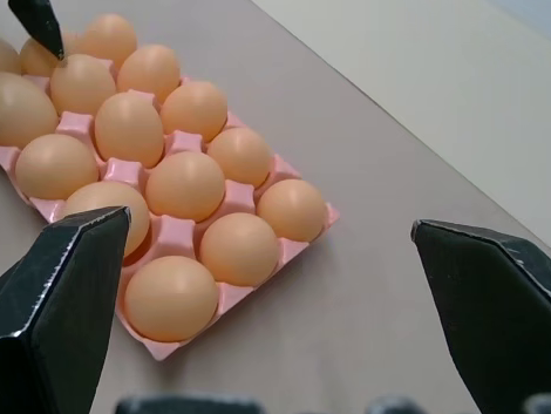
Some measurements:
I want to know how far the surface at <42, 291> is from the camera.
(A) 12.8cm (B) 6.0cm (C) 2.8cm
B
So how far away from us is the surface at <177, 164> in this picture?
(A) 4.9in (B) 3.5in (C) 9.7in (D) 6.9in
C
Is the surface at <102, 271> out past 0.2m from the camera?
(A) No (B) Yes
A
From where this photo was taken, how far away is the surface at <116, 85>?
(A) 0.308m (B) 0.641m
A
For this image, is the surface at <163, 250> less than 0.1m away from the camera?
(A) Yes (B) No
B
